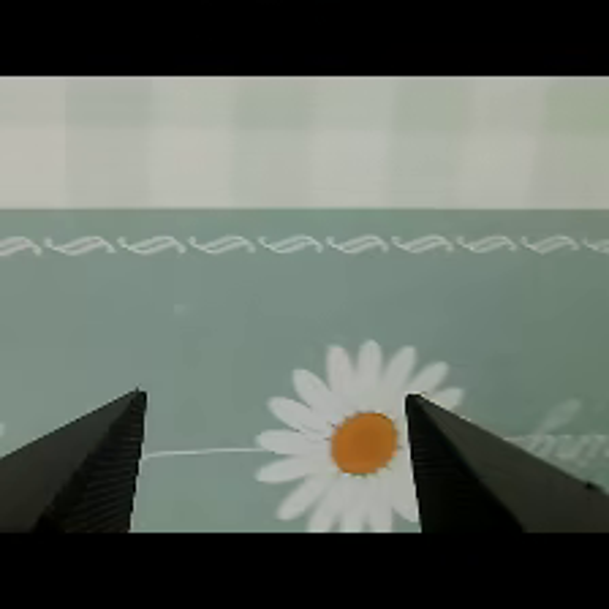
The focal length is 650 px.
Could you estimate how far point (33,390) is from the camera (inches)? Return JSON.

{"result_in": 12.8}

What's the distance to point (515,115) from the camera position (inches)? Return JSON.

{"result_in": 12.9}

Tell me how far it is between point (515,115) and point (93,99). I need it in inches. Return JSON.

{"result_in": 8.1}

